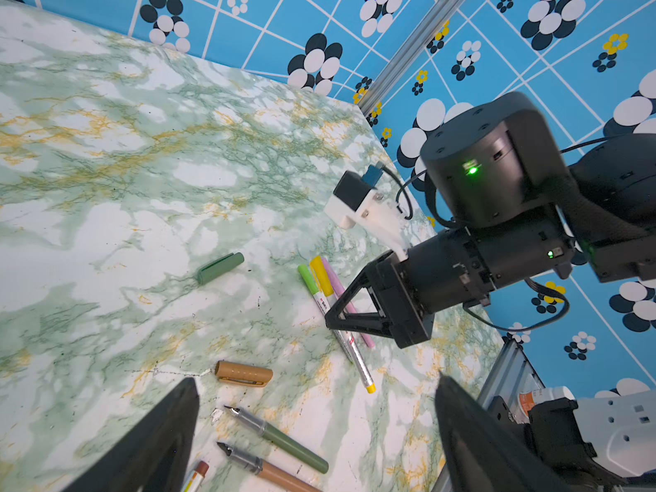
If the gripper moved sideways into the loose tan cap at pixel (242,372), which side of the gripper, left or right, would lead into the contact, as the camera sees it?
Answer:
left
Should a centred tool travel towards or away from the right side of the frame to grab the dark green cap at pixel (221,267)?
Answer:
away from
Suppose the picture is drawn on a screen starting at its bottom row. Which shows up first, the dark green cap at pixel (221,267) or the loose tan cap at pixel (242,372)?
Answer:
the loose tan cap
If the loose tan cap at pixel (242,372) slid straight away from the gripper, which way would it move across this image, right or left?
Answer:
left
